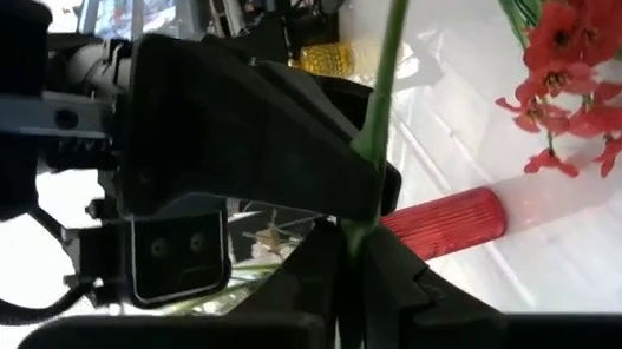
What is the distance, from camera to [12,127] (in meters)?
0.101

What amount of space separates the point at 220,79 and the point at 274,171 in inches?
1.27

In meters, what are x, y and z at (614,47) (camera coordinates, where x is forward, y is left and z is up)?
(0.174, -0.139, 0.058)

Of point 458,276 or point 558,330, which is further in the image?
point 458,276

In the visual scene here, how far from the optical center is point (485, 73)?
0.329 metres

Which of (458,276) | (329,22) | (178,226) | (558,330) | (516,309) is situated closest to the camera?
(558,330)

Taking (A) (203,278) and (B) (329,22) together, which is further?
(B) (329,22)

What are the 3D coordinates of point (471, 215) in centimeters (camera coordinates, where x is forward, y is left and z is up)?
(34.4, -14.4, -3.6)

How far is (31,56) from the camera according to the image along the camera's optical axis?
0.103m

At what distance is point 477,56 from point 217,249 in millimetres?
282

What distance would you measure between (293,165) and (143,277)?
0.089 meters

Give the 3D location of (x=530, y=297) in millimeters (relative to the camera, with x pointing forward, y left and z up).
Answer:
(345, -197, -111)

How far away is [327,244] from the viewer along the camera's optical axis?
0.088 m

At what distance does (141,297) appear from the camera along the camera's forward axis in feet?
0.500

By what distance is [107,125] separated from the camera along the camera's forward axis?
117 millimetres

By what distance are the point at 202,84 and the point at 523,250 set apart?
1.074 ft

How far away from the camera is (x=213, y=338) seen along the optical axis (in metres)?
0.036

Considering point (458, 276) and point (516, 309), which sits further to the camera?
point (458, 276)

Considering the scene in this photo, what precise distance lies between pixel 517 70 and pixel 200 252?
26.7cm

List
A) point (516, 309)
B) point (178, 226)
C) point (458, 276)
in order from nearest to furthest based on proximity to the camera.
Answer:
point (178, 226) → point (516, 309) → point (458, 276)

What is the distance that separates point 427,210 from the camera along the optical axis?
0.349 meters

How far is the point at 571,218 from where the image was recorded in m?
0.276

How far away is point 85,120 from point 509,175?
1.068 ft
